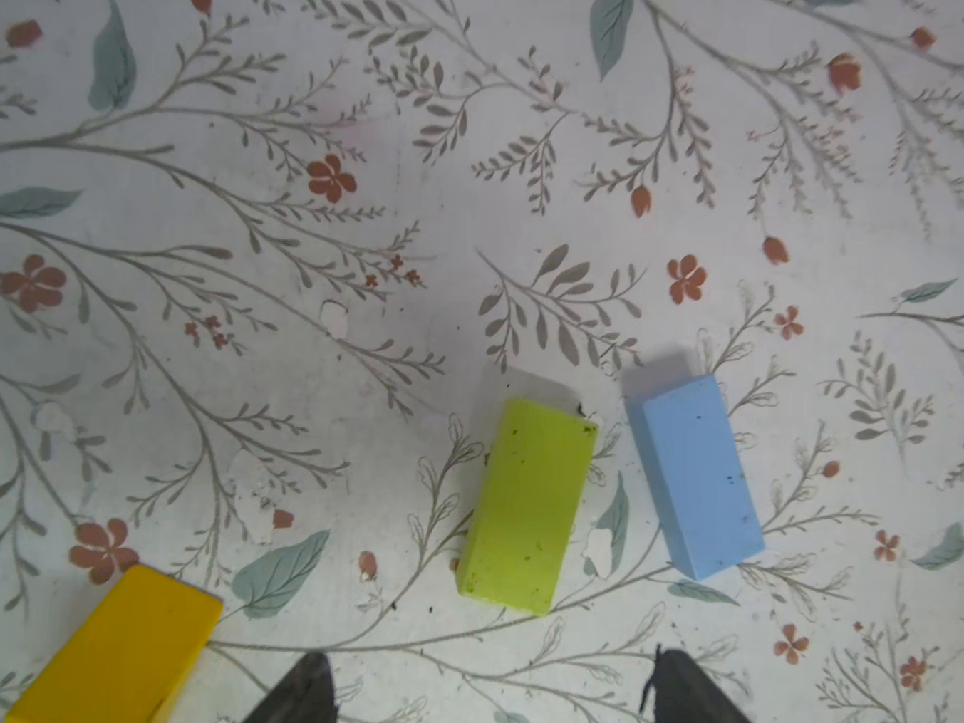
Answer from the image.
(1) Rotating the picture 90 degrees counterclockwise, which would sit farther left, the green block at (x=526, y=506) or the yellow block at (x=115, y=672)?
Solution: The green block.
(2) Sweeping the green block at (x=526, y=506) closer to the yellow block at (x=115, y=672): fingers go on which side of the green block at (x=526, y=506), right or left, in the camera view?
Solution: Right.
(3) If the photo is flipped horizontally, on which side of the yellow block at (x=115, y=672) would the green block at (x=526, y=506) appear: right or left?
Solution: Left.
